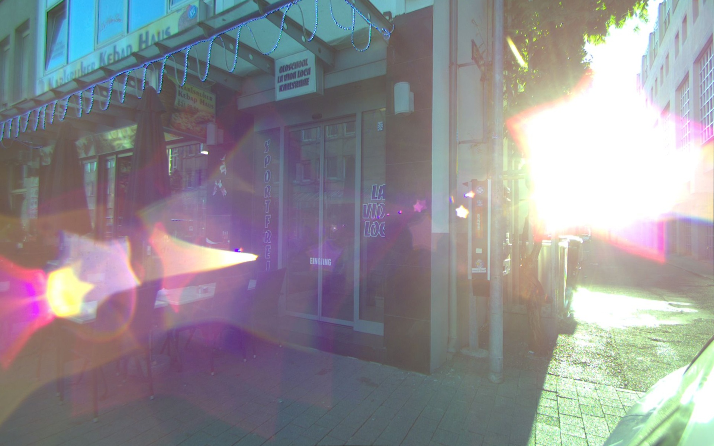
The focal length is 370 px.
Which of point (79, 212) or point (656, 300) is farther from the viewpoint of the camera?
point (656, 300)

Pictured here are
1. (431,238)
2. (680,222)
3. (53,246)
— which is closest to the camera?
(431,238)

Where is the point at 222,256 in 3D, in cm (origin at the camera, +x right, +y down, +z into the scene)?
(-185, 51, 528)

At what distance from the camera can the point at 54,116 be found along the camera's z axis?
23.4 feet

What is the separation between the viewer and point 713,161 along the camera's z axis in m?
18.2

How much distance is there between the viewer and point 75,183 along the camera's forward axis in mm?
4836

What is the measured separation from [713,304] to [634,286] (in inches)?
116

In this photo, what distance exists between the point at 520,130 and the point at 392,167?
2.45 meters

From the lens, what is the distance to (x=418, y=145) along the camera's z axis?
373 centimetres

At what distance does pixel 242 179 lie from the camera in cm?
543

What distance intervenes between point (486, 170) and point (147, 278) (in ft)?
15.4

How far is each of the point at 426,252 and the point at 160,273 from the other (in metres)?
3.15

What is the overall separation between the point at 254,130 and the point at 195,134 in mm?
829

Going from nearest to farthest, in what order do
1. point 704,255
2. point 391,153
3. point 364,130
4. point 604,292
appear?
point 391,153
point 364,130
point 604,292
point 704,255

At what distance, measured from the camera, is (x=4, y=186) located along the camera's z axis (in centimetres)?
626

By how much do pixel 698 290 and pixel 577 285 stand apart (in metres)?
2.87

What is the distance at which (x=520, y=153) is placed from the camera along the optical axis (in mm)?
5785

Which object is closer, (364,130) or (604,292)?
(364,130)

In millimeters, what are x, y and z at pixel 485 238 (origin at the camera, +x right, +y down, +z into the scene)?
(1398, 200, 3886)

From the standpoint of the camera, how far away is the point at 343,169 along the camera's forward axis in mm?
6767

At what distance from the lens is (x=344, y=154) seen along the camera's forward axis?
23.4 ft

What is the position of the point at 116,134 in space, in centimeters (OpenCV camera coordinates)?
(-443, -152, 694)

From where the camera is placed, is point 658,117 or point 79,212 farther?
point 658,117
